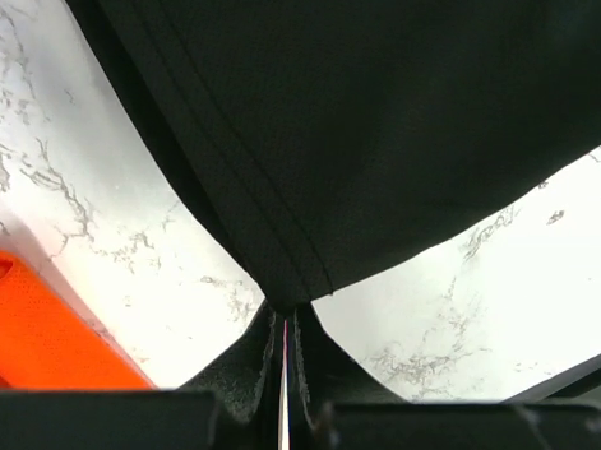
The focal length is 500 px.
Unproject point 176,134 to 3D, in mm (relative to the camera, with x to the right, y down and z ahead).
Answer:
(-43, -32, 175)

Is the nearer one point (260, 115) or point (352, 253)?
point (260, 115)

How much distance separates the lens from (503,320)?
28.2cm

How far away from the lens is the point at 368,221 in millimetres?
208

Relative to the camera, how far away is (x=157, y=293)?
207 mm

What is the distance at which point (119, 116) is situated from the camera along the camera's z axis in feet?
0.542

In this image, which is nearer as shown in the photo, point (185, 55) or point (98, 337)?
point (185, 55)

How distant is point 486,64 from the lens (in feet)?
0.635

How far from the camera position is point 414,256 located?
0.232 m

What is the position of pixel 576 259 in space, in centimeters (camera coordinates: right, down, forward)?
(14.9, 1.9, 27.1)

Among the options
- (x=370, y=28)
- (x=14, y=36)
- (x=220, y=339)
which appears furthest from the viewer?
(x=220, y=339)

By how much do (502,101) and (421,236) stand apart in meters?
0.064

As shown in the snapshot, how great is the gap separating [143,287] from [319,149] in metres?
0.091

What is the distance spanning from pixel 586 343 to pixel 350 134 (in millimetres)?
235

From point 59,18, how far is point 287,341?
117mm

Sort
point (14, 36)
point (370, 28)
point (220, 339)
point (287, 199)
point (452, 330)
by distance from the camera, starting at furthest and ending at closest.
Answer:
1. point (452, 330)
2. point (220, 339)
3. point (287, 199)
4. point (370, 28)
5. point (14, 36)

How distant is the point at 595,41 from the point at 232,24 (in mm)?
143

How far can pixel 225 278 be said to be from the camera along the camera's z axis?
0.212 m

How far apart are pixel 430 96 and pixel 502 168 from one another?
1.99 inches

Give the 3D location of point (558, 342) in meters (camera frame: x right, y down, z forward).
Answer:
(0.160, 0.073, 0.309)

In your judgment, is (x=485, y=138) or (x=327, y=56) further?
(x=485, y=138)

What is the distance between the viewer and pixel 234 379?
0.082 meters

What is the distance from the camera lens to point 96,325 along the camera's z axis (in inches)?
8.12
